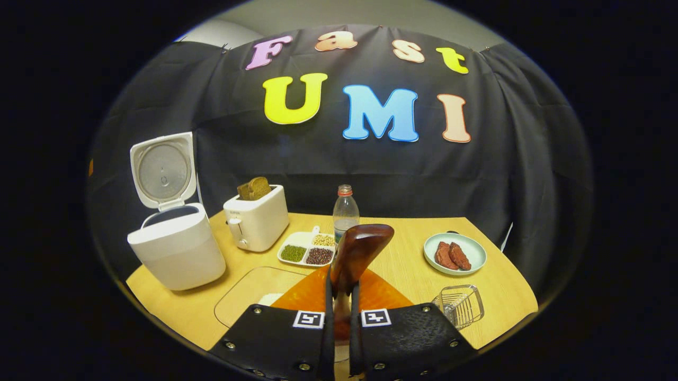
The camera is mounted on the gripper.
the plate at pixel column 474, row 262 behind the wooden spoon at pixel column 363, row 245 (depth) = 244 mm
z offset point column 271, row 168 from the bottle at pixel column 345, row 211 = 434 mm
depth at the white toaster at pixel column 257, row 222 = 407 mm
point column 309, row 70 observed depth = 624 mm
